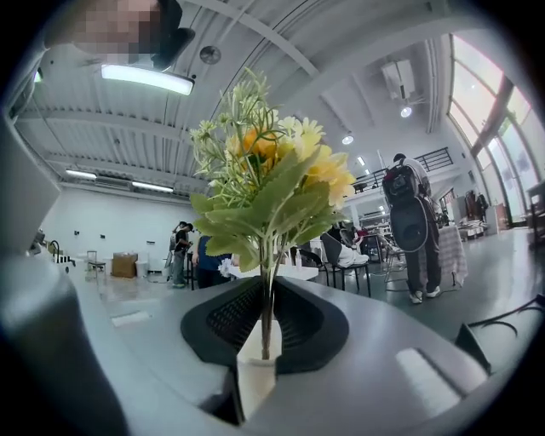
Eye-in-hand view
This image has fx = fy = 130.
Prompt: Which is further into the scene, the point at [168, 241] or the point at [182, 261]?
Response: point at [168, 241]

Prompt: Tell me the distance from the viewpoint to the point at [177, 206]. I need it in feet. Digits only.
Response: 12.9

Prompt: From where this photo was taken, how far away is the point at [330, 250] in feet? Digits only.
Response: 4.3

Prompt: Q: distance between the point at [330, 250] and the point at [182, 261] in feet? Digits only.
Response: 11.1

Prompt: what depth is the point at [157, 159] at
I need it in feet. Digits only.
Response: 7.6

Prompt: What's the range from the camera to the point at [381, 258] in feet? Digits only.
Response: 8.1

